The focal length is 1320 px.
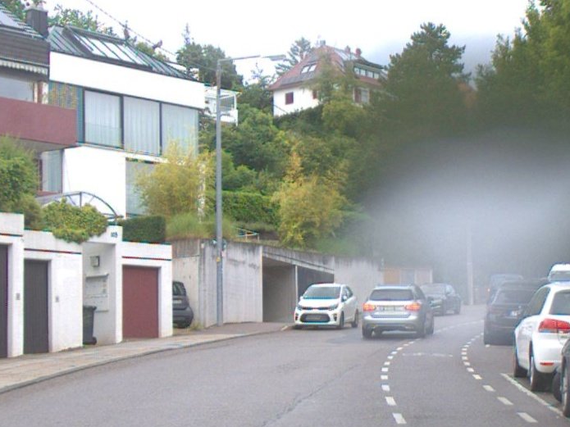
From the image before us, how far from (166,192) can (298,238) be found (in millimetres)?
16057

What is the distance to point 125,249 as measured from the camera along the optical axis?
128ft

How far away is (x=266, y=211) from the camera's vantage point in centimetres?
6876

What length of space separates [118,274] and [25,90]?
13.0 m

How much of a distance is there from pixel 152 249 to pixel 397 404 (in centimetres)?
2439

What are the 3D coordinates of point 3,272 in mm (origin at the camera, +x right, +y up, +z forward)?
(-5775, -1167, 27529)

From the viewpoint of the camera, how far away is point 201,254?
44042 millimetres

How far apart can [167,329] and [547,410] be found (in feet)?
82.6

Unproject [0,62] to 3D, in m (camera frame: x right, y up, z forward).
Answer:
(-9.22, 4.65, 43.66)

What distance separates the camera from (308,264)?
186 ft

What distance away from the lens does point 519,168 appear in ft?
121

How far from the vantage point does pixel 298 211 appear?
2511 inches

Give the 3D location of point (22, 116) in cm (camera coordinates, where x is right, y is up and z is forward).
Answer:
(-819, 286, 4196)

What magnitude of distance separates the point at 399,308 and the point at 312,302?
847 cm

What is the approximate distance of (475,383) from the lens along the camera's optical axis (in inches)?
773

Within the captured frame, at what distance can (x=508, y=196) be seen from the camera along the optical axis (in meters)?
42.0

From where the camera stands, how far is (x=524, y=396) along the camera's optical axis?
17501 millimetres
